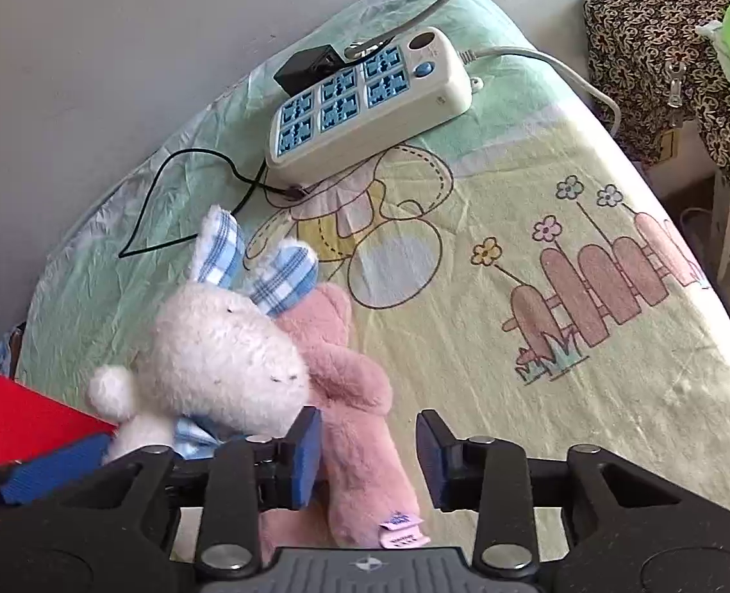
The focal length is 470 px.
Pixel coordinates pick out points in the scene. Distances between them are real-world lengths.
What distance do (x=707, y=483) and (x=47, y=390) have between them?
0.64m

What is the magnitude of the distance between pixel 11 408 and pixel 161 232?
0.855 ft

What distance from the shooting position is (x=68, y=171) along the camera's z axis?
59.9 cm

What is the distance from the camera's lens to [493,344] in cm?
23.7

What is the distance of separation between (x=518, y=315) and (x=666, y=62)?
385 millimetres

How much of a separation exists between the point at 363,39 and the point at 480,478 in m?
0.46

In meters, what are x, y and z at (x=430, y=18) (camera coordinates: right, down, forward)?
(0.060, -0.260, 0.392)

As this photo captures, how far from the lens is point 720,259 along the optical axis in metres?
0.74

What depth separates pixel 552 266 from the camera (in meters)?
0.24

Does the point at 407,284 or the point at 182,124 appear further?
the point at 182,124

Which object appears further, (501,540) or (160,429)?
(160,429)

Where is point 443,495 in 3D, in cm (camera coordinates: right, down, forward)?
(1.7, 4.3, 9.5)

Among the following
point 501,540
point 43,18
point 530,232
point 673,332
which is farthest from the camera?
point 43,18

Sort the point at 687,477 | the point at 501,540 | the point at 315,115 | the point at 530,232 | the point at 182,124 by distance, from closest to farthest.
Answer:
the point at 501,540
the point at 687,477
the point at 530,232
the point at 315,115
the point at 182,124

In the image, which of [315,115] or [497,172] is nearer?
[497,172]

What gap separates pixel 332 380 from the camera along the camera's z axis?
226mm

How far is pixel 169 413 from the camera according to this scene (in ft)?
0.58

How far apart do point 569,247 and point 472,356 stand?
0.08m

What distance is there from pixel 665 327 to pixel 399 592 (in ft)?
0.64

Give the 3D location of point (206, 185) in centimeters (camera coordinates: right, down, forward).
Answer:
(-16.7, -11.7, 47.8)

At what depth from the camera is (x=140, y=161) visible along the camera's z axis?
0.62 m

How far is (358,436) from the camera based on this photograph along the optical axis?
210 mm

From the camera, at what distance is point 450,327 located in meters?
0.26
